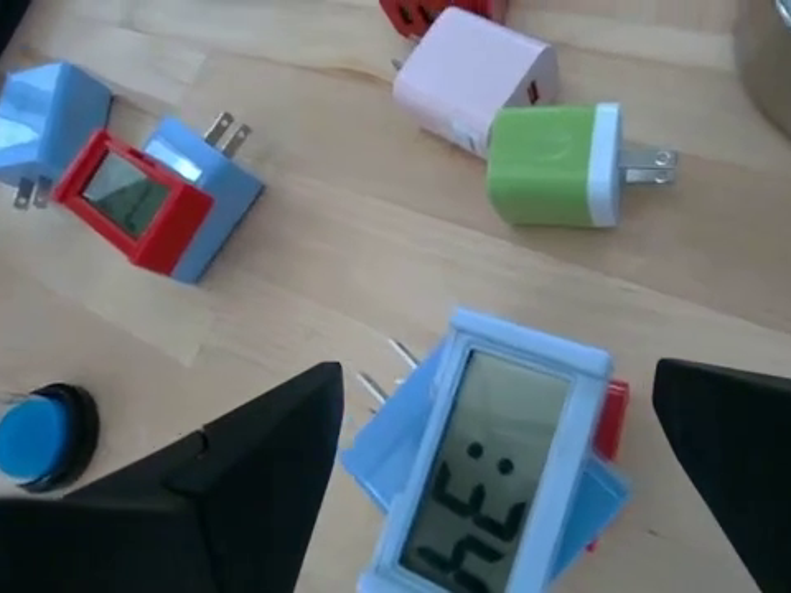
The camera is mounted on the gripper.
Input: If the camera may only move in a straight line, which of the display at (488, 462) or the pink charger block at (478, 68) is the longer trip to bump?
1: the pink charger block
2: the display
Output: 1
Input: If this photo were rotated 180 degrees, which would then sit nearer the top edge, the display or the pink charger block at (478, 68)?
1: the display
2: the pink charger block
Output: 1
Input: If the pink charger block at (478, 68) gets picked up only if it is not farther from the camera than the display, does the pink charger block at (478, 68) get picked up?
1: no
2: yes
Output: 1
